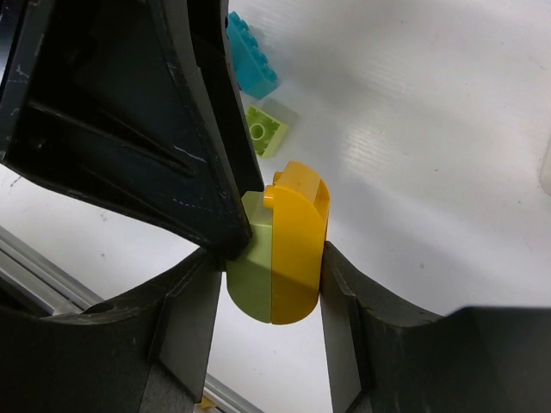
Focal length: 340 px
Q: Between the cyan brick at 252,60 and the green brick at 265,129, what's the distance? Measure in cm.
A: Roughly 5.1 centimetres.
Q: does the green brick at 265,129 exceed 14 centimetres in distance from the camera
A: Yes.
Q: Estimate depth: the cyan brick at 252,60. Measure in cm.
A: Roughly 24.9 centimetres.
